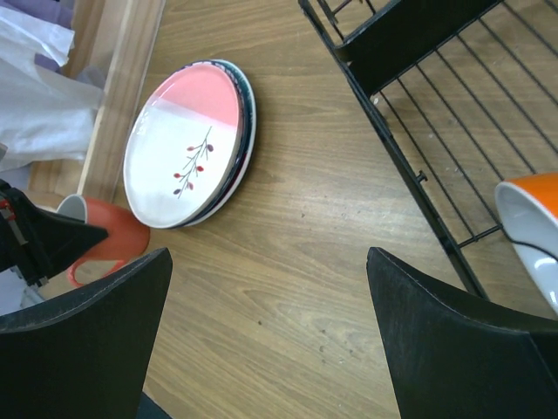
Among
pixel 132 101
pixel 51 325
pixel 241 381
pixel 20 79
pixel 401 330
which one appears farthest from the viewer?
pixel 132 101

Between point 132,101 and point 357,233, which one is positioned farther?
point 132,101

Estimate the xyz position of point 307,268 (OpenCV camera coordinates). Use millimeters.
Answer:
(26, 57, 342)

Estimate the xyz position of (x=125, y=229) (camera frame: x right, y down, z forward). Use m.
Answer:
(-0.209, 0.024, 0.459)

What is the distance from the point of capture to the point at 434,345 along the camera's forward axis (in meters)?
0.084

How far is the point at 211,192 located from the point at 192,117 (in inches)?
4.54

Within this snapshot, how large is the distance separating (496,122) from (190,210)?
0.303 meters

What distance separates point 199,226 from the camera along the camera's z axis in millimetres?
441

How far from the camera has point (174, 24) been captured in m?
0.543

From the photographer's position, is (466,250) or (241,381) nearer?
(466,250)

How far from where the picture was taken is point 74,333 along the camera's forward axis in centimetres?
8.1

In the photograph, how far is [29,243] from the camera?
0.337m

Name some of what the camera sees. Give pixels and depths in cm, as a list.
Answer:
- pink-and-cream plate (183, 148): 41.6 cm
- dark-rimmed plate (248, 131): 37.0 cm

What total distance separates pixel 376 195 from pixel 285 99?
160 mm

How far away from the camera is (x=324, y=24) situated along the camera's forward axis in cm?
37.4

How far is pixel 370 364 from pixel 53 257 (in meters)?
0.339

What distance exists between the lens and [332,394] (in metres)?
0.309

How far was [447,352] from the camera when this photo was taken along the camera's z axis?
7.7 cm
